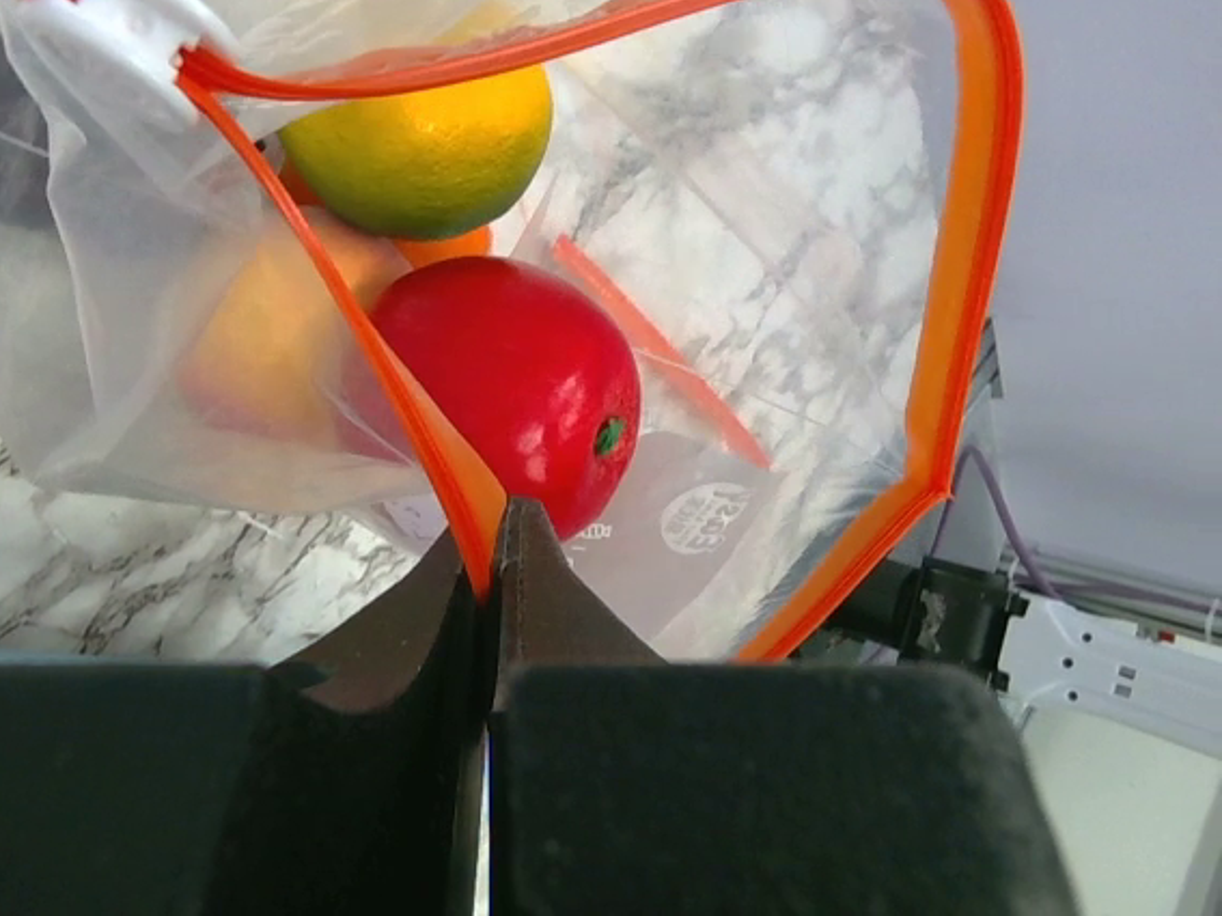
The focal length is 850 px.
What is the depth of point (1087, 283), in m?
0.69
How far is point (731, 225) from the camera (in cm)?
50.5
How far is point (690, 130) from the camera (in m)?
0.47
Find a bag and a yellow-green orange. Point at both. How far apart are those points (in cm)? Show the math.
Bag: at (740, 192), depth ≈ 50.7 cm
Yellow-green orange: at (434, 162), depth ≈ 21.1 cm
Offset in the image plane ≈ 16.2 cm
Depth offset = 50.7 - 21.1 = 29.6 cm
Straight-line distance = sqrt(offset in the image plane^2 + depth offset^2) = sqrt(16.2^2 + 29.6^2) = 33.7 cm
